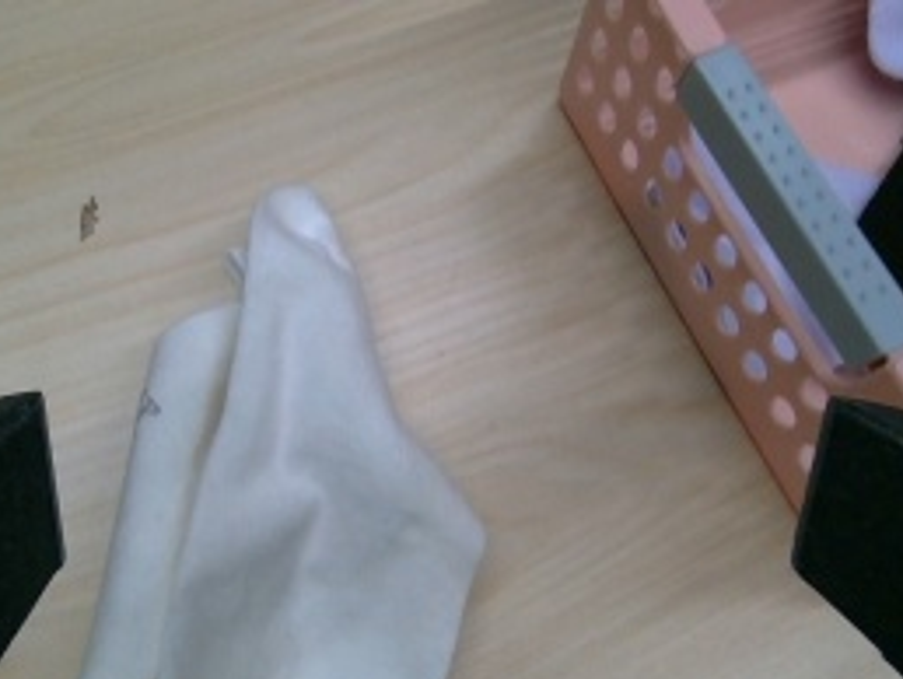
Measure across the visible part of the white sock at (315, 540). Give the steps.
True span ≈ 9.1 cm
Edges: (125, 497), (474, 576)
Span in the image = √((474 - 125)² + (576 - 497)²) = 358 px
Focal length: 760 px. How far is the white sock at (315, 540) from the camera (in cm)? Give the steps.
Distance from the camera = focal length × true span / span in the image = 760 × 9.1 / 358 = 19.3 cm
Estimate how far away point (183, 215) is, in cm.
24.9
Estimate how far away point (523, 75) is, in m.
0.270
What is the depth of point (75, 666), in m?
0.207
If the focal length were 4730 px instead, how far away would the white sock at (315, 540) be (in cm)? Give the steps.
Distance from the camera = focal length × true span / span in the image = 4730 × 9.1 / 358 = 120.2 cm
